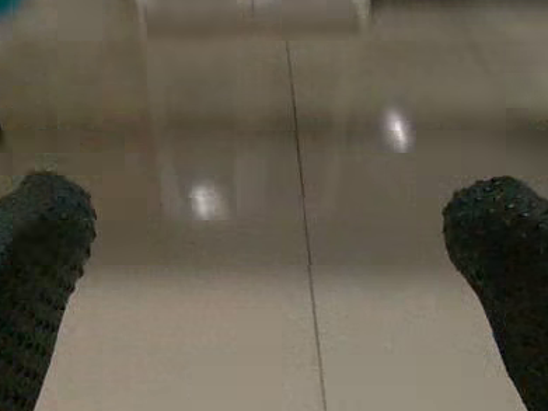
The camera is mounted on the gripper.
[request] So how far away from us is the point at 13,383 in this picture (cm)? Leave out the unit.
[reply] 7.1
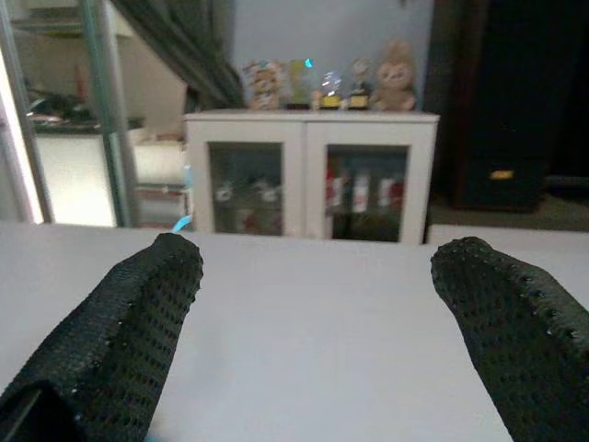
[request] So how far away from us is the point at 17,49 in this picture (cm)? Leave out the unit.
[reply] 123.4
